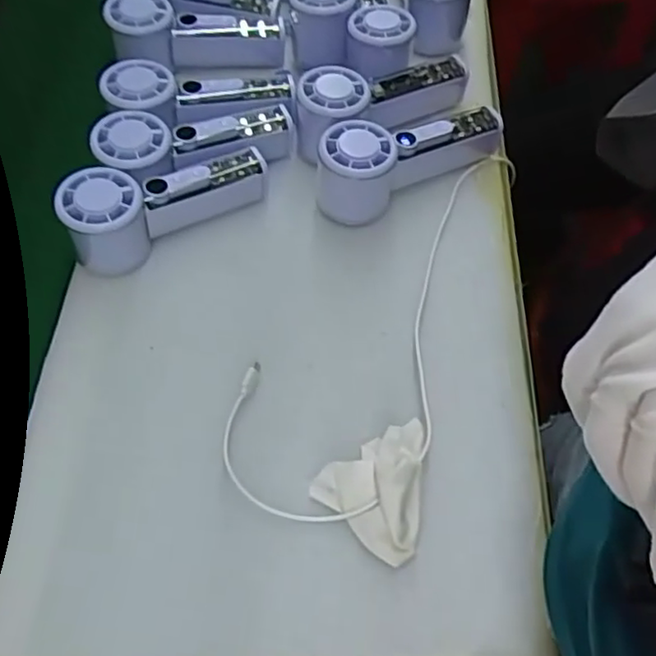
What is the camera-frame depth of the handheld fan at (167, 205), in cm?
47.8
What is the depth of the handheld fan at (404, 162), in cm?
50.4
